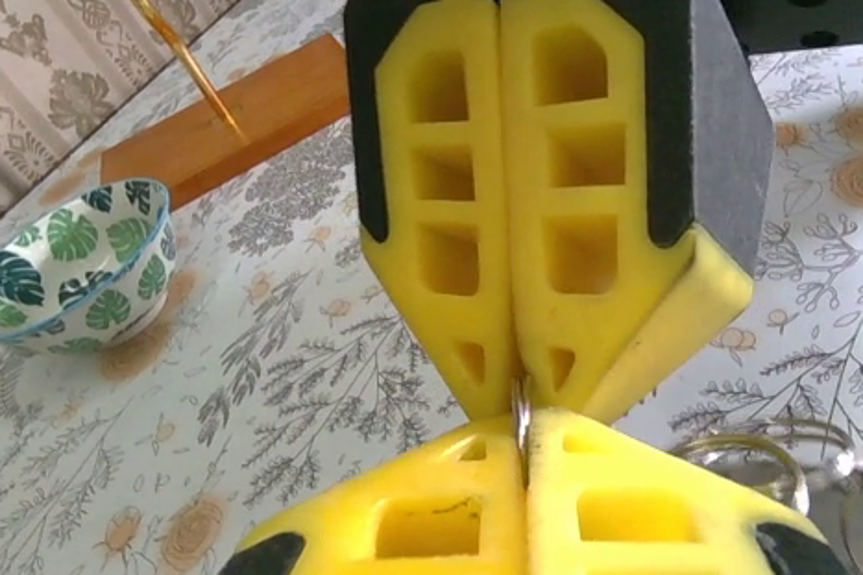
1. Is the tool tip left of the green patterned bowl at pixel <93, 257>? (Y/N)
N.
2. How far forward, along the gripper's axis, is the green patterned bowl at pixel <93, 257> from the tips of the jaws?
31.4 cm.
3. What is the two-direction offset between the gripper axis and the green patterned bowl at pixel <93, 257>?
Left 27.0 cm / down 16.6 cm.
